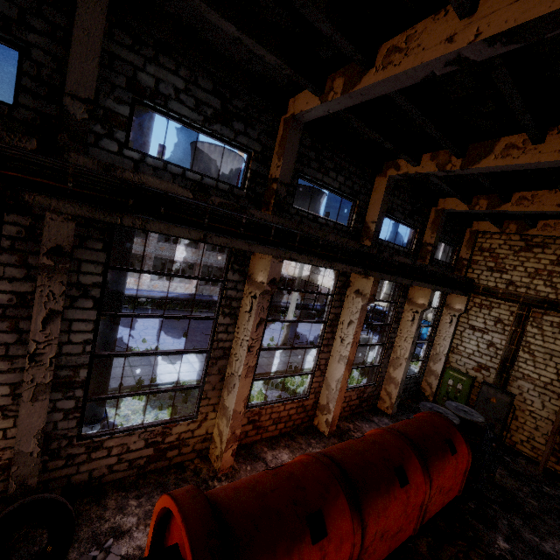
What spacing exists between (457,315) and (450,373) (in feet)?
10.5

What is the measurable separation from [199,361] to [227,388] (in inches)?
326

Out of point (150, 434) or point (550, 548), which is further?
point (550, 548)

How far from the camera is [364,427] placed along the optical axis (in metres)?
12.0

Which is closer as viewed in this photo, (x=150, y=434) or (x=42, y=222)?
(x=42, y=222)

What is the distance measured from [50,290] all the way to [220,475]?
6.66 m

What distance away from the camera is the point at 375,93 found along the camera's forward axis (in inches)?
219

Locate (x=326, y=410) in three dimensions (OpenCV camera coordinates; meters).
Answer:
(1.82, 5.10, 10.91)

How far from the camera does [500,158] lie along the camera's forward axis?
736 cm

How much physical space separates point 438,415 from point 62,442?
37.0 ft

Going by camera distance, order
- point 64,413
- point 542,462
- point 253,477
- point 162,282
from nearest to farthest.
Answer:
1. point 253,477
2. point 64,413
3. point 542,462
4. point 162,282

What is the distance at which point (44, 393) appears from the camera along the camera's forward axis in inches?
204

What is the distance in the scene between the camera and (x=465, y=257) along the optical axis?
15594 millimetres

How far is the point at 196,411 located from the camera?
8.11 metres

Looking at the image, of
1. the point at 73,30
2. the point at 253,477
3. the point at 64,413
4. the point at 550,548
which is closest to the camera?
the point at 73,30

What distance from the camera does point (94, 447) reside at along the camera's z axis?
6656 millimetres

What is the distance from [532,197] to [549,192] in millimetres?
472

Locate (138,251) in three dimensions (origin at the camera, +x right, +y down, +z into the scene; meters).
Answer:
(-12.12, -2.44, 24.02)

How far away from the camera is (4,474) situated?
576cm

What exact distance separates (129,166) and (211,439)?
7844 millimetres

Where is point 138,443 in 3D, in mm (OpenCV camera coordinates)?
(-3673, 4241, 7277)

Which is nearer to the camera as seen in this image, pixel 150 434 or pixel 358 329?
pixel 150 434

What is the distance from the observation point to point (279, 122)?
25.0 ft
